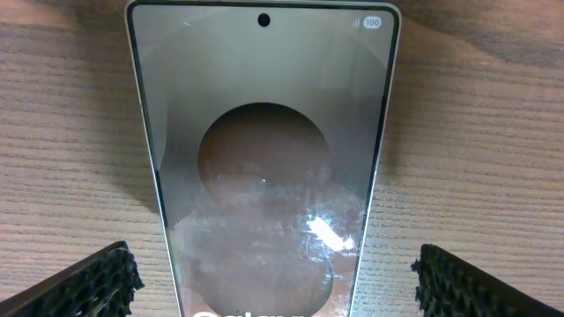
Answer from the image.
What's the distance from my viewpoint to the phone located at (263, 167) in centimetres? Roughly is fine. 10cm
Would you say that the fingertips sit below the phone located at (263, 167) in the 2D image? yes
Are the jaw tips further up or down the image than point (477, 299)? up
